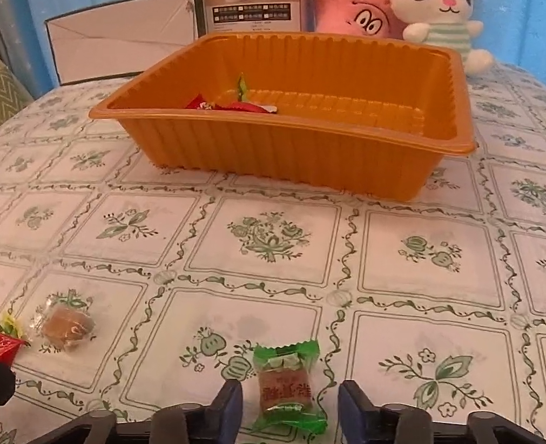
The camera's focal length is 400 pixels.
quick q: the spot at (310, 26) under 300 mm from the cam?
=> no
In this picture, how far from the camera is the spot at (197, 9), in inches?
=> Approximately 20.0 in.
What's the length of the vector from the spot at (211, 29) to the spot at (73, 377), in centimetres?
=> Roughly 51.0 cm.
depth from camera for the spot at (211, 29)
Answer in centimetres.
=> It's 54.0 cm away.
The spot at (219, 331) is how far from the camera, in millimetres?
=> Depth: 197 mm.
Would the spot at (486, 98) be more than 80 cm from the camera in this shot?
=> no
